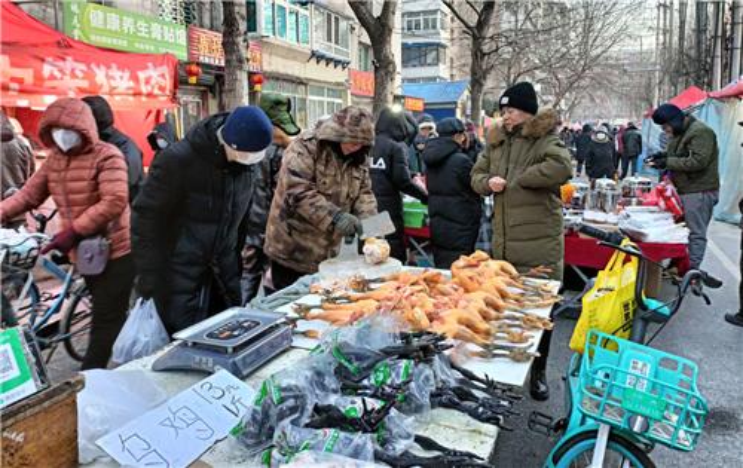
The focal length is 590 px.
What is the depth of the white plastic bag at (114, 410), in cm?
175.9
